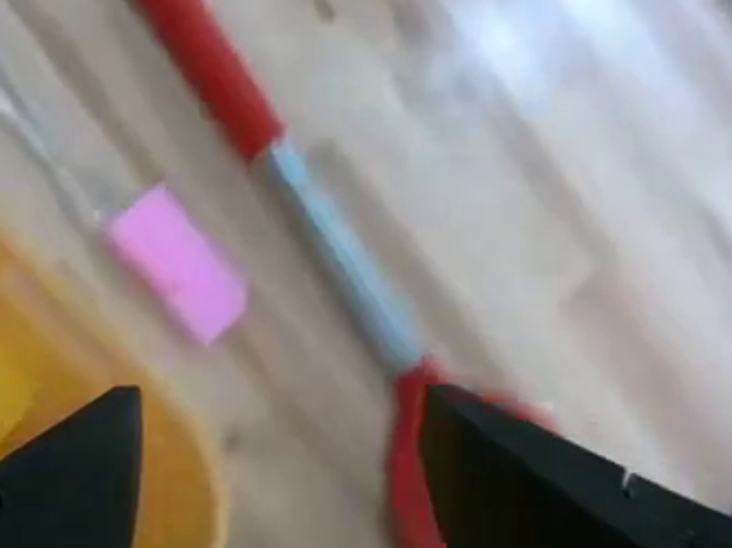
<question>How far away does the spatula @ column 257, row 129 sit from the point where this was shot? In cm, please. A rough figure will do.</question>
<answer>30 centimeters</answer>
